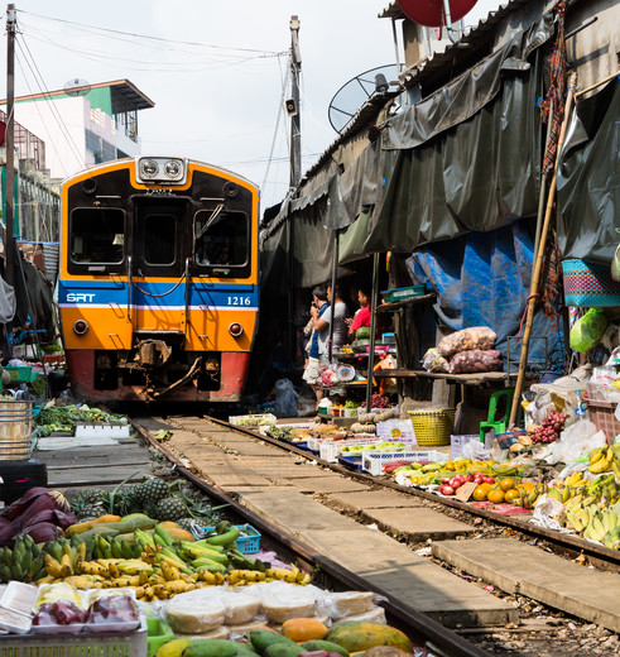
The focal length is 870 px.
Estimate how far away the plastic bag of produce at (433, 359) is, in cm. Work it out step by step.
Edges: (421, 362), (448, 363)
Physical span ≈ 30.6 cm
Apparent span = √((448 − 421)² + (363 − 362)²) = 27 px
Depth = focal length × physical span ÷ apparent span = 870 × 30.6 ÷ 27 = 986.0 cm
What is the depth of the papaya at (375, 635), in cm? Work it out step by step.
Edges: (327, 638), (409, 639)
Physical span ≈ 26.7 cm
Apparent span = √((409 − 327)² + (639 − 638)²) = 82 px
Depth = focal length × physical span ÷ apparent span = 870 × 26.7 ÷ 82 = 283.3 cm
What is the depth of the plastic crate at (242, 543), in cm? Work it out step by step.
Edges: (203, 537), (260, 533)
Physical span ≈ 31.5 cm
Apparent span = √((260 − 203)² + (537 − 533)²) = 57 px
Depth = focal length × physical span ÷ apparent span = 870 × 31.5 ÷ 57 = 480.8 cm
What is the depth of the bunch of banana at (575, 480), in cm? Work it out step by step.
Edges: (563, 482), (585, 482)
Physical span ≈ 15.3 cm
Apparent span = 585 − 563 = 22 px
Depth = focal length × physical span ÷ apparent span = 870 × 15.3 ÷ 22 = 605.0 cm
